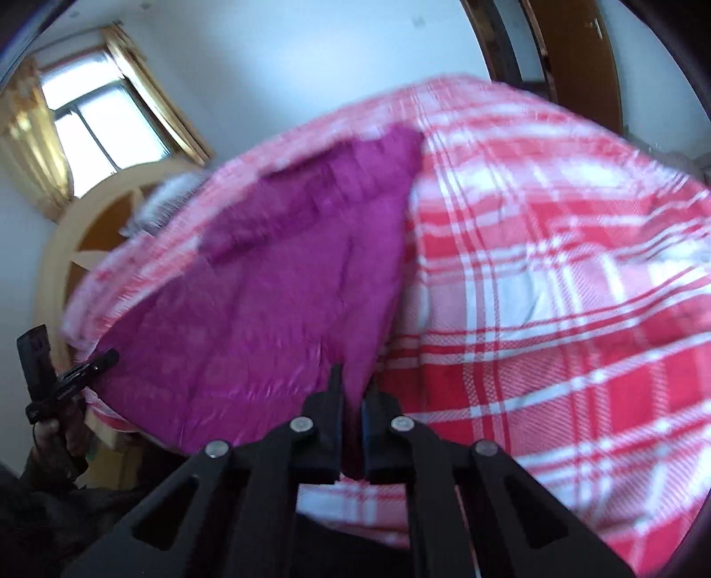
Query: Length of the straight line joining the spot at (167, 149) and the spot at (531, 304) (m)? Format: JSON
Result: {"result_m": 2.409}
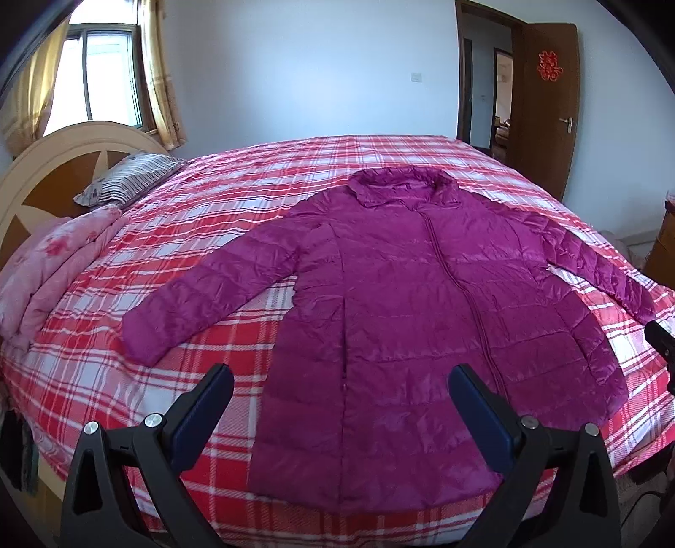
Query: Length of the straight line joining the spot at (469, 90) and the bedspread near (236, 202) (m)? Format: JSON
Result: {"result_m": 3.979}
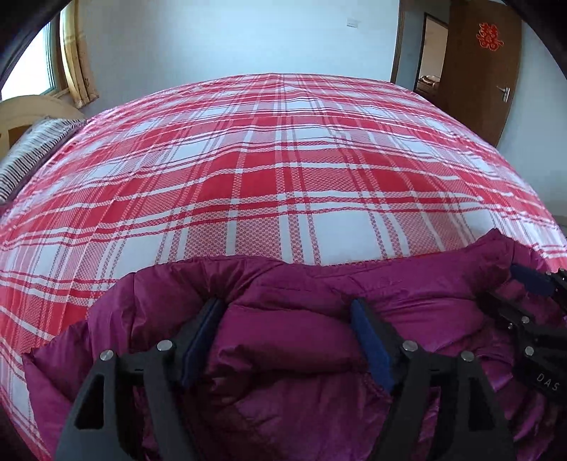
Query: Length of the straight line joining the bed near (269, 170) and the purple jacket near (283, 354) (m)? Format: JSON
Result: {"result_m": 0.163}
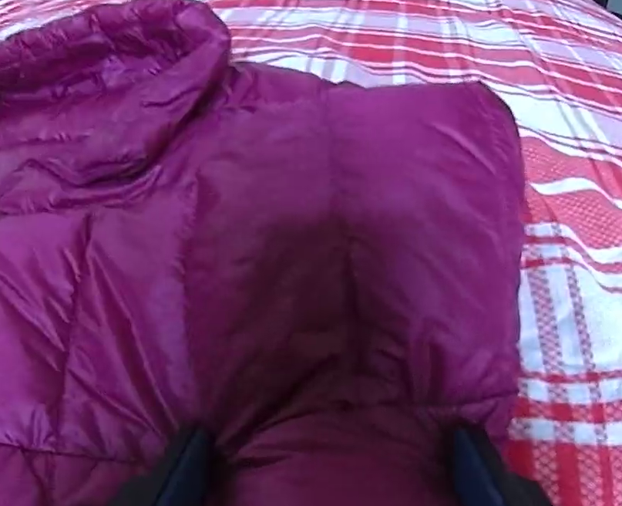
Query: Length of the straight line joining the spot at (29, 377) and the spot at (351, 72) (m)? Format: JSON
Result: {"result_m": 0.263}
